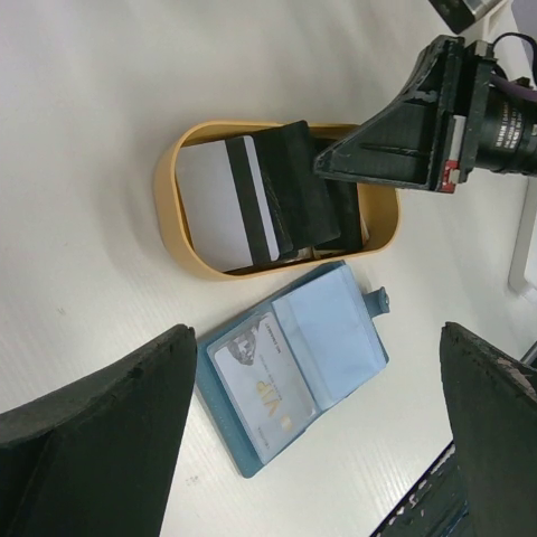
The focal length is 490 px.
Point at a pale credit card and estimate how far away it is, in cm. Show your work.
Location: (256, 366)
Edge pixels: (238, 328), (291, 439)
Apparent size = √((291 - 238)² + (439 - 328)²) = 123 px
Real size ≈ 9.3 cm
Distance from the camera = focal length · real size / apparent size = 490 · 9.3 / 123 = 37.0 cm
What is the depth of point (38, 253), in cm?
27.7
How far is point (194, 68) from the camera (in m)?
0.344
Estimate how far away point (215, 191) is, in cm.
32.3
